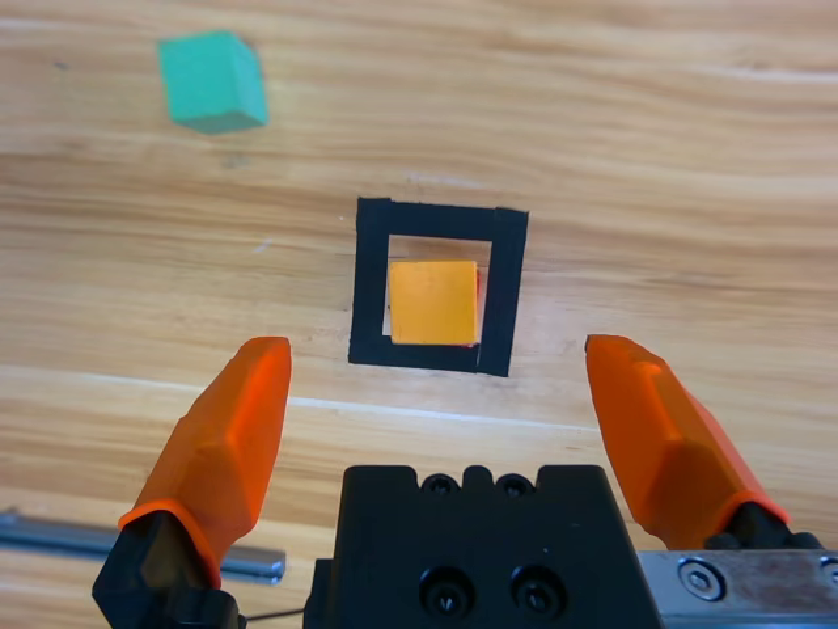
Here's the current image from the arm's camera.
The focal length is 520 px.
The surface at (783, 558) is 24.3 centimeters above the table.
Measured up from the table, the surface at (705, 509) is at 22.3 centimeters.
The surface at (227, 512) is 22.6 centimeters above the table.
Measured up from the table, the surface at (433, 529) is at 24.9 centimeters.
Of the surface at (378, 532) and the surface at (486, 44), the surface at (486, 44) is lower.
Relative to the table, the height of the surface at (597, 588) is 25.6 centimeters.
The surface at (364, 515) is 24.8 centimeters above the table.
